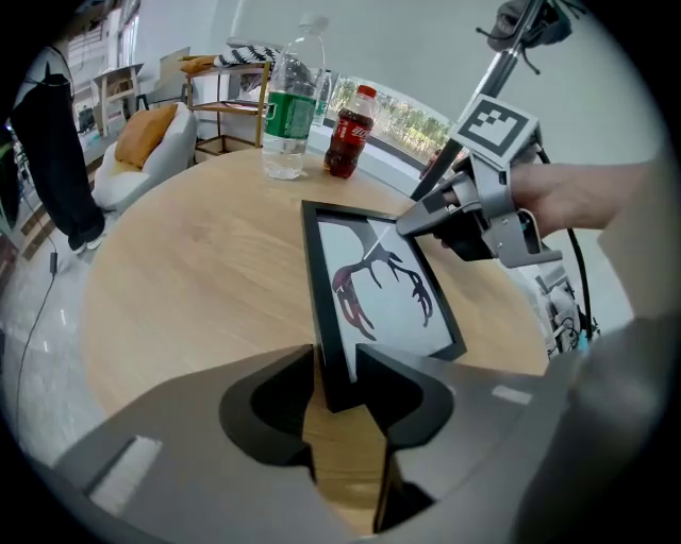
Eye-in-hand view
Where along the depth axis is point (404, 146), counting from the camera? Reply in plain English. Measured from the camera, point (404, 146) is 86.6 centimeters away.
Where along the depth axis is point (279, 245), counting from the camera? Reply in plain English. Measured from the camera, point (279, 245) is 15.3 centimeters away.
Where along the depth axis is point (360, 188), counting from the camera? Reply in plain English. Measured from the camera, point (360, 188) is 27.5 centimeters away.
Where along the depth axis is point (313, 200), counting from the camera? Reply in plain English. Measured from the camera, point (313, 200) is 21.1 centimeters away.
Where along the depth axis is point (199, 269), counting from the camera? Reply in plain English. Measured from the camera, point (199, 269) is 11.6 centimeters away.
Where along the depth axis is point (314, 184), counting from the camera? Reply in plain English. Measured from the camera, point (314, 184) is 23.6 centimeters away.
